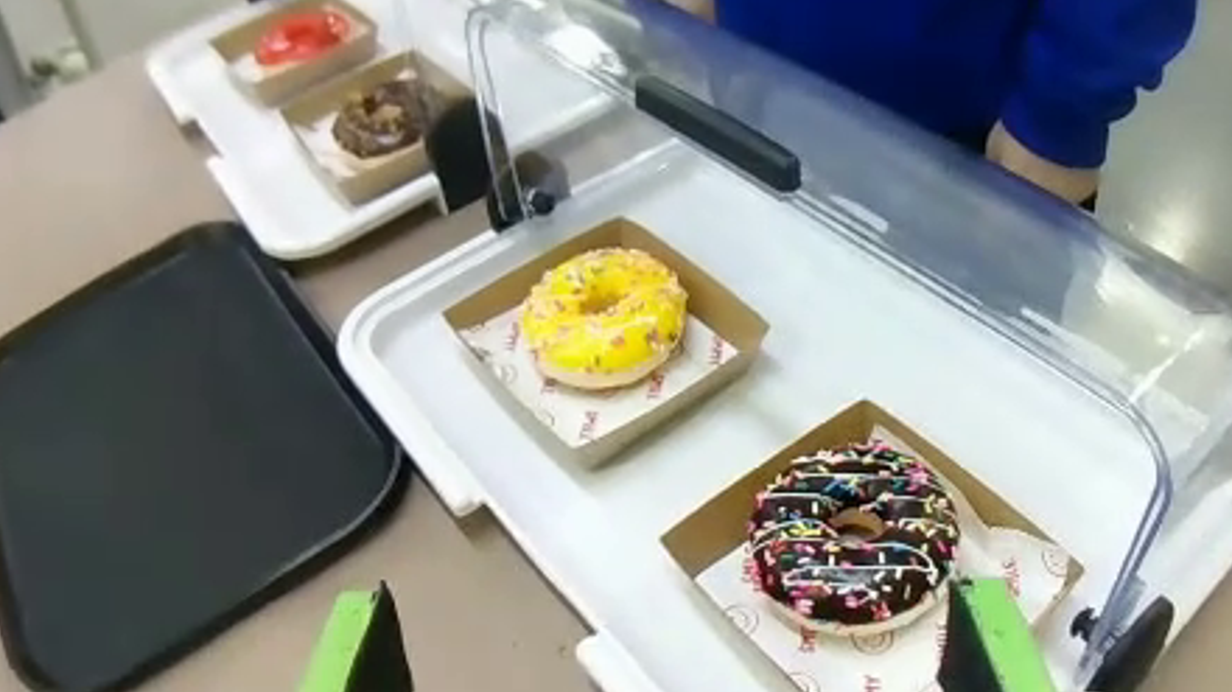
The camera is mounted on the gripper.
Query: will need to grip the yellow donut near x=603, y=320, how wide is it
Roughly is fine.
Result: 9cm
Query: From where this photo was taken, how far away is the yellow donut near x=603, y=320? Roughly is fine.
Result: 54cm
